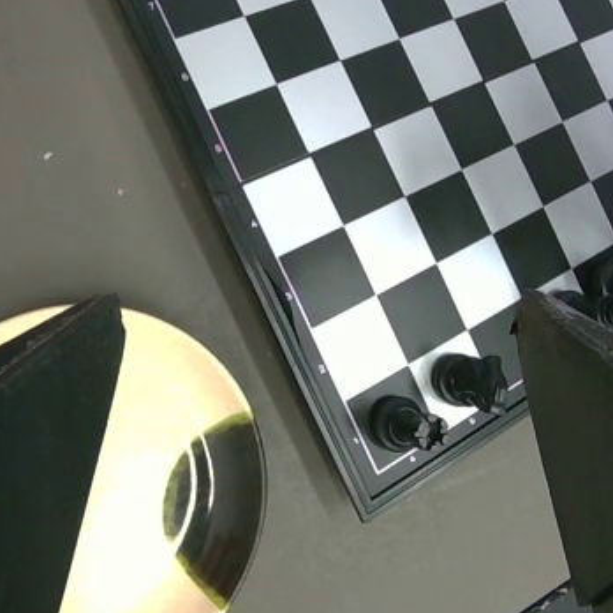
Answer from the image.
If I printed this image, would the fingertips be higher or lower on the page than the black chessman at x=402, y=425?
Higher
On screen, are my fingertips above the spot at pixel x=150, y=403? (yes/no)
Yes
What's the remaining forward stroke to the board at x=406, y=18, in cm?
22.4 centimetres
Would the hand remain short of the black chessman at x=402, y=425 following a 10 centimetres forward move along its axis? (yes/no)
No
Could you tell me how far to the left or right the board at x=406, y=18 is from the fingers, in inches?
1.8 inches right
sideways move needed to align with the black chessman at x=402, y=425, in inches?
1.5 inches right
